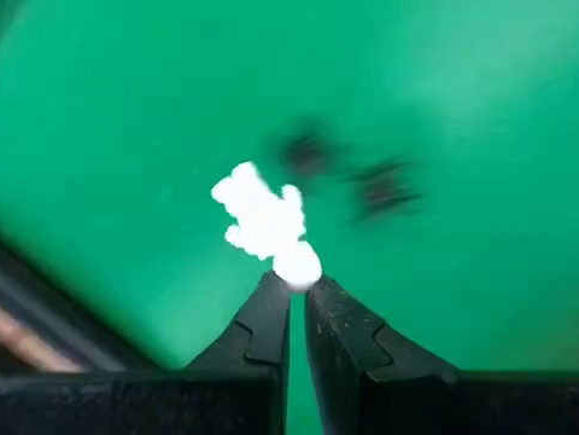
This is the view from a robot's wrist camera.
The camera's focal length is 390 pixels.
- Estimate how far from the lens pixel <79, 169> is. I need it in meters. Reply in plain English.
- Measured from the camera, pixel <79, 169> is 0.168 m away.
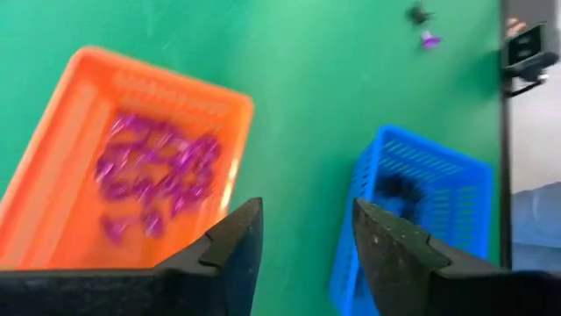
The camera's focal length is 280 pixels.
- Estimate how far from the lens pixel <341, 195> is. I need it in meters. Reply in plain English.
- Measured from the camera, pixel <341, 195> is 0.264 m away.
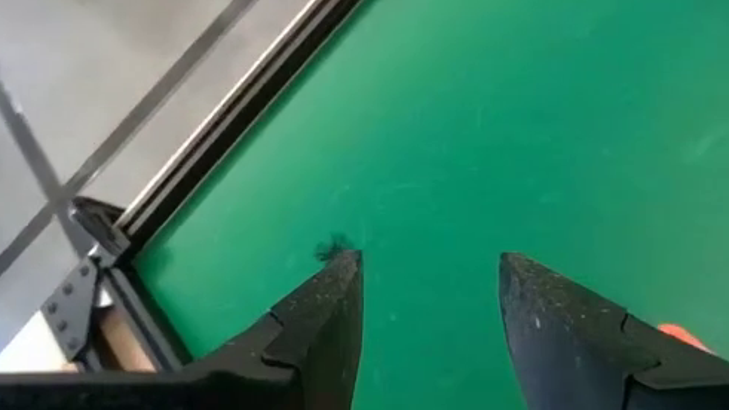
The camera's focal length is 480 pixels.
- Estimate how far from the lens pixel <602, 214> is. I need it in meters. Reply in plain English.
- Measured from the camera, pixel <602, 214> is 0.289 m away.
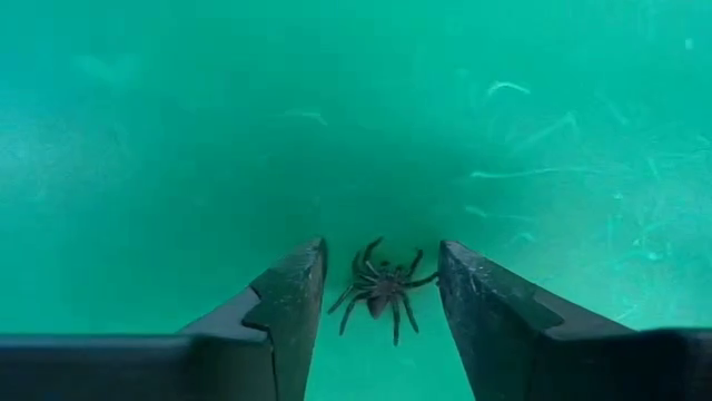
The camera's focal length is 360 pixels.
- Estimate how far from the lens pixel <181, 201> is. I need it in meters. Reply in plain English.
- Measured from the camera, pixel <181, 201> is 0.100 m away.
